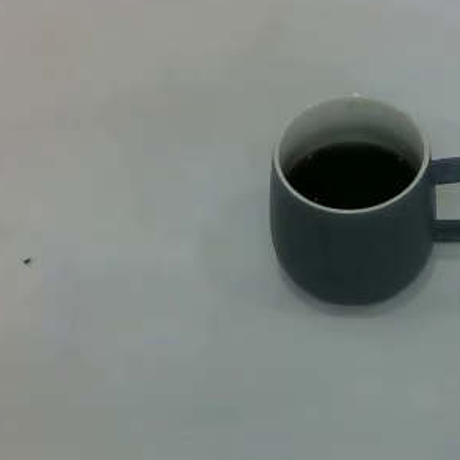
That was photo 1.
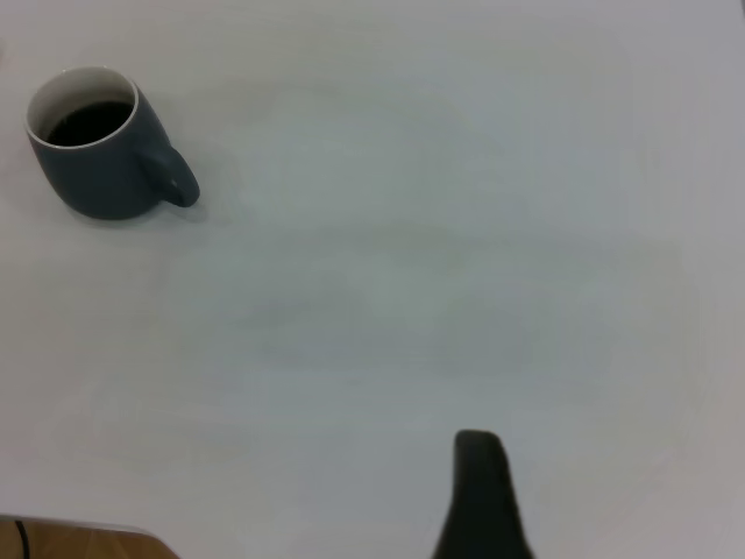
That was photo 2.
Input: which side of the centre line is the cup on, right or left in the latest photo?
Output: Left
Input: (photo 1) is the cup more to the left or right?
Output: Right
